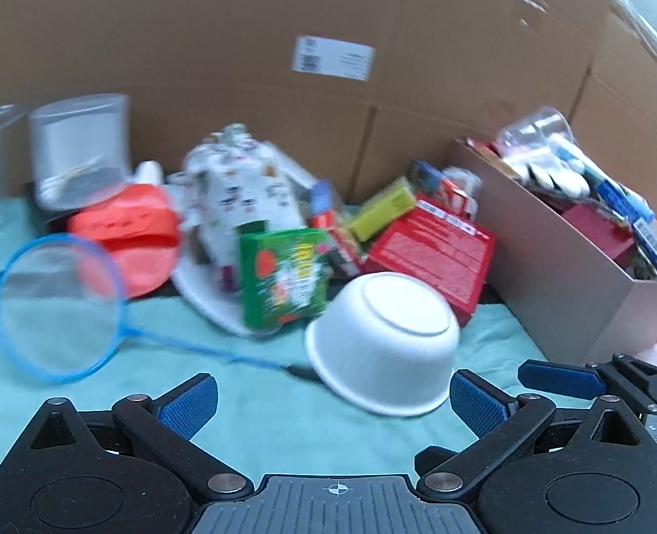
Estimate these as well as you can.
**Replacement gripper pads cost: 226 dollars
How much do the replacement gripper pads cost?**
226 dollars

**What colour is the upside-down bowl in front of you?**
The upside-down bowl is white.

**How far into the scene is the green box near (284,278), counting from the camera? Reply in plain English.**
From the lens, the green box near (284,278) is about 0.245 m away.

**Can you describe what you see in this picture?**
Your black gripper fingers are in front of a pile of household items, including a bowl, a hand net and several small boxes, on a light blue-green cloth with cardboard behind.

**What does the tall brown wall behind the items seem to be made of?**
It seems to be made of cardboard.

